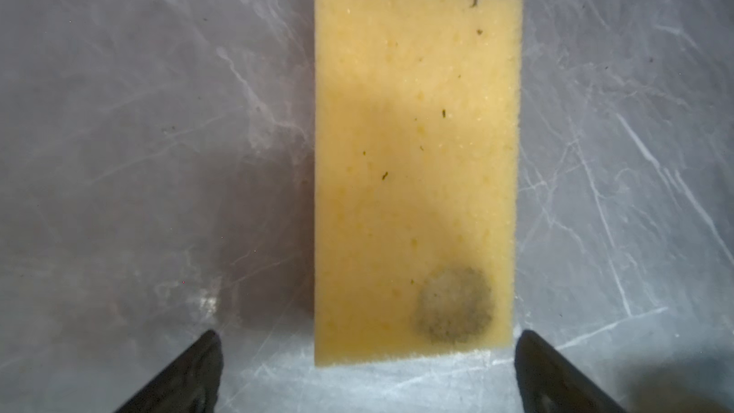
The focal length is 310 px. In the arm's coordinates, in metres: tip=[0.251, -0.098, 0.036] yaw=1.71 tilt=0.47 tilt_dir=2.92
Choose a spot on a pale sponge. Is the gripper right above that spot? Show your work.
Pale sponge: at (416, 145)
Spot straight below the gripper: (364, 343)
Error right in the picture ≈ 0.017 m
Error up in the picture ≈ 0.060 m
Picture right, in the arm's axes = (cos(yaw), sin(yaw)) = (cos(1.71), sin(1.71)) = (-0.139, 0.990)
Picture up, in the arm's axes = (-sin(yaw), cos(yaw)) = (-0.990, -0.139)
Move = error right × picture right + error up × picture up = 0.017 × (-0.139, 0.990) + 0.060 × (-0.990, -0.139) = (-0.062, 0.008) m
New position = tip + move = (0.251, -0.098) + (-0.062, 0.008) = (0.189, -0.090) m
Distance to move = √((-0.062)² + 0.008²) = 0.063 m
Lined up (within 0.02 m)? 0.063 ≥ 0.02, so no
